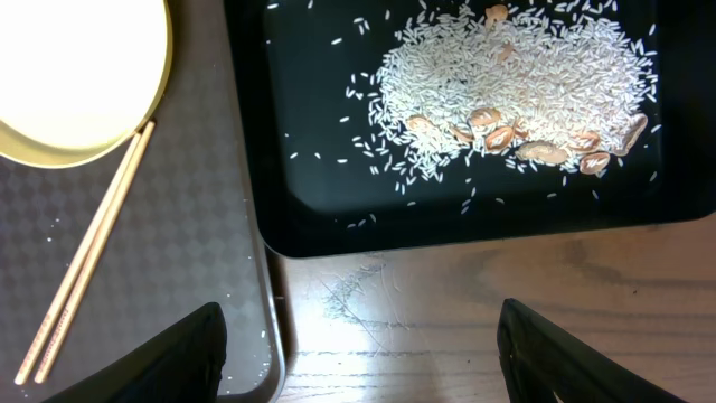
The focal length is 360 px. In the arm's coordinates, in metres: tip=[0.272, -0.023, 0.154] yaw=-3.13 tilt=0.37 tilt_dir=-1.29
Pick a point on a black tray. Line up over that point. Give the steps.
Black tray: at (317, 195)
Going straight down, the gripper lands at: (379, 233)
Gap right in the image ≈ -0.045 m
Gap up in the image ≈ 0.026 m
Image right, in the arm's axes = (cos(yaw), sin(yaw)) = (cos(-3.13), sin(-3.13)) = (-1.000, -0.012)
Image up, in the arm's axes = (-sin(yaw), cos(yaw)) = (0.012, -1.000)
Move = gap right × image right + gap up × image up = -0.045 × (-1.000, -0.012) + 0.026 × (0.012, -1.000) = (0.045, -0.025) m
New position = tip + move = (0.272, -0.023) + (0.045, -0.025) = (0.317, -0.048) m
Length of the move = √(0.045² + (-0.025)²) = 0.051 m
Lined up already (within 0.02 m)? 0.051 ≥ 0.02, so no
